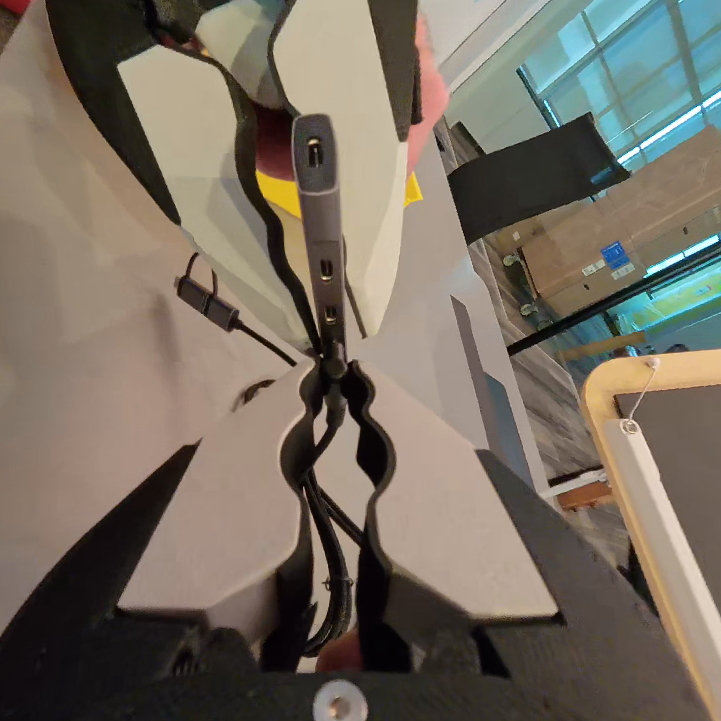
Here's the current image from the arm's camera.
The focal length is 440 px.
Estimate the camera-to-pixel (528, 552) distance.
0.07 m.
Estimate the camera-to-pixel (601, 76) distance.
5.36 m.
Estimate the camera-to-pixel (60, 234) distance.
0.26 m.
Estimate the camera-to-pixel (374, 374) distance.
0.12 m.
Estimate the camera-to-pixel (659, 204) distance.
3.50 m.
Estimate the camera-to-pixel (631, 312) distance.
5.07 m.
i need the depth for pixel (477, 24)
4.86 m.
